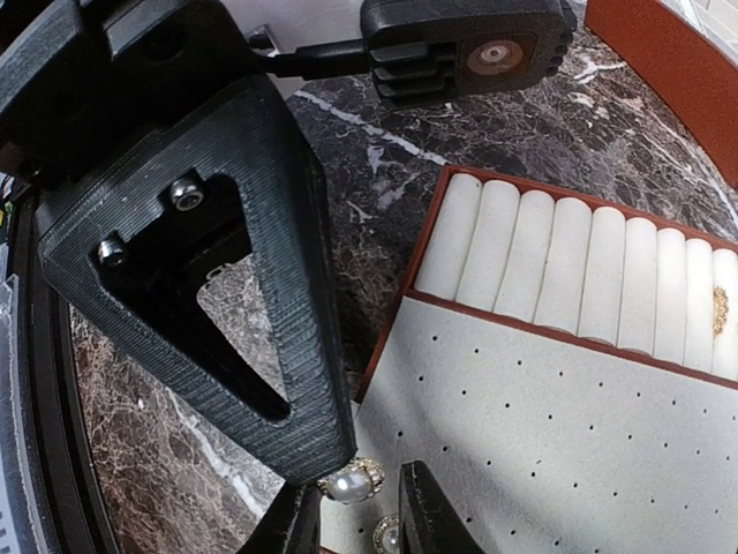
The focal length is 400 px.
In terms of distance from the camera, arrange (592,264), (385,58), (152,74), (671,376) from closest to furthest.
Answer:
(152,74), (385,58), (671,376), (592,264)

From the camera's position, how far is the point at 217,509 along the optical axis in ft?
0.440

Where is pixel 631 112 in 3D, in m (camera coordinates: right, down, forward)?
(0.161, -0.097, 0.180)

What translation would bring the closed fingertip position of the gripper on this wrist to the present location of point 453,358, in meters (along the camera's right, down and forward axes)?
(0.030, -0.026, 0.028)

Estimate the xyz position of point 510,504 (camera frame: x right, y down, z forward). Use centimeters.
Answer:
(4.5, 6.7, 9.8)

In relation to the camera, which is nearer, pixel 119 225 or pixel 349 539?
pixel 119 225

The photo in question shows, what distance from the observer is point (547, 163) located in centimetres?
17.6

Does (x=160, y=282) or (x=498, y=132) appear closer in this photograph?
(x=160, y=282)

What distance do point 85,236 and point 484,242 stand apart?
12.6cm

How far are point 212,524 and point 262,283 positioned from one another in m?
0.122

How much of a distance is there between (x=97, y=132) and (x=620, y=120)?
24.0 centimetres

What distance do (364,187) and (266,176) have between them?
124mm

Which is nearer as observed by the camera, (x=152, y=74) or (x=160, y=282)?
(x=152, y=74)

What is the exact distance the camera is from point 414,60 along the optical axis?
0.274 ft

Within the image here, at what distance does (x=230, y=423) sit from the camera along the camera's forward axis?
7.5 centimetres

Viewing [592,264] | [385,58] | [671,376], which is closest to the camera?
[385,58]

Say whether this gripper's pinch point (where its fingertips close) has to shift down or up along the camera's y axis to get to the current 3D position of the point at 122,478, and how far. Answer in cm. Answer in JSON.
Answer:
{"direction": "down", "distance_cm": 4.2}

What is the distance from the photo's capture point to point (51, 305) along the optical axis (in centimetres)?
20.4

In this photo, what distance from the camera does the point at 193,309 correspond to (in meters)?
0.094

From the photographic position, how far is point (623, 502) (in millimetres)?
89

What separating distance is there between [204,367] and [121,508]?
0.438ft

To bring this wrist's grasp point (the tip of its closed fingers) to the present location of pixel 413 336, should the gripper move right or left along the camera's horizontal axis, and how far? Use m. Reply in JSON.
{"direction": "right", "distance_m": 0.018}

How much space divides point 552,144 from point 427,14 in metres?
0.139

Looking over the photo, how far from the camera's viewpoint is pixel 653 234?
0.126m

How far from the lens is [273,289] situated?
73 millimetres

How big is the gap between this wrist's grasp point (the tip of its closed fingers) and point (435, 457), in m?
0.028

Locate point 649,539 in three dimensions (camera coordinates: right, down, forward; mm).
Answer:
(91, 81, 80)
